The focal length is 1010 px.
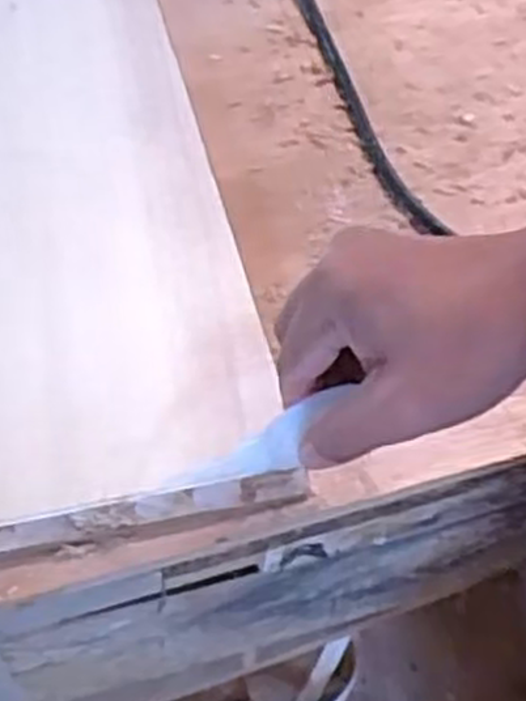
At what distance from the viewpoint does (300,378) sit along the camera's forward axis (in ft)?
1.429

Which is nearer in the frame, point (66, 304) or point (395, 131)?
point (66, 304)

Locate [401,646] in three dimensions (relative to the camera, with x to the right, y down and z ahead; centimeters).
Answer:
(18.0, 39.2, 134.2)

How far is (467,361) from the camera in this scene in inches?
15.29

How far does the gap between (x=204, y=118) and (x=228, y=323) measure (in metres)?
0.175

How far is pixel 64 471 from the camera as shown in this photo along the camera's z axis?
0.496 metres

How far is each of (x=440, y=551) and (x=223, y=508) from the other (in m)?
0.278

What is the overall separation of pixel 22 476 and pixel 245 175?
0.814 feet

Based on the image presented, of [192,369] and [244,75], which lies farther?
[244,75]

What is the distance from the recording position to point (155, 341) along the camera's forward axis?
0.546 m

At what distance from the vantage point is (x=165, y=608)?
64.7cm

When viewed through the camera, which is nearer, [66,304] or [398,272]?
[398,272]

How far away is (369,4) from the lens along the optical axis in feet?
2.399

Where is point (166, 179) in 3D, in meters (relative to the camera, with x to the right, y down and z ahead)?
(-0.058, -0.102, 0.603)

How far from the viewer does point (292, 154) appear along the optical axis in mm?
647

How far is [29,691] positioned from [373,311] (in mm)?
461

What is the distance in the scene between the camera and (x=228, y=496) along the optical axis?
501 mm

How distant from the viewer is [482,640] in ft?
4.470

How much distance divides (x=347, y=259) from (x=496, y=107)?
0.311 meters

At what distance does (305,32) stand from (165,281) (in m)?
0.250

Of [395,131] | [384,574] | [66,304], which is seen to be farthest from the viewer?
[384,574]

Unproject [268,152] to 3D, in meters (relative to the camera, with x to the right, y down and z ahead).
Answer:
(0.003, -0.125, 0.649)

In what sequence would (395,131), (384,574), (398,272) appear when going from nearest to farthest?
(398,272) → (395,131) → (384,574)
